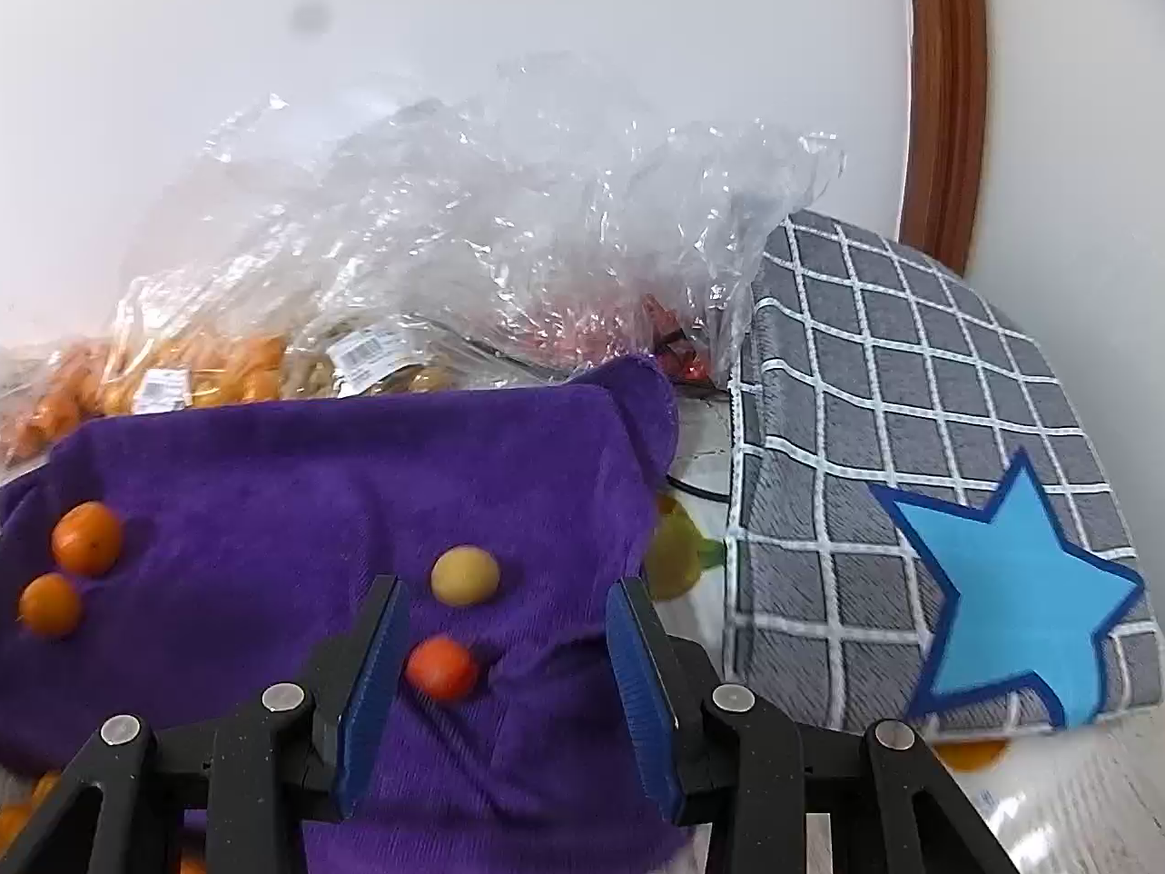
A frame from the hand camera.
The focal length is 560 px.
**The small red fruit at (441, 669) and the purple towel at (316, 503): which one is nearer to the camera?
A: the small red fruit B: the purple towel**
A: the small red fruit

**Is the small yellow fruit at (464, 576) more than 4 cm wide, edge to edge?
A: Yes B: No**
B: No

**What's the length of the vector from the purple towel at (316, 503) to the blue star at (952, 540)?
A: 65.2 cm B: 13.7 cm C: 29.9 cm**
C: 29.9 cm

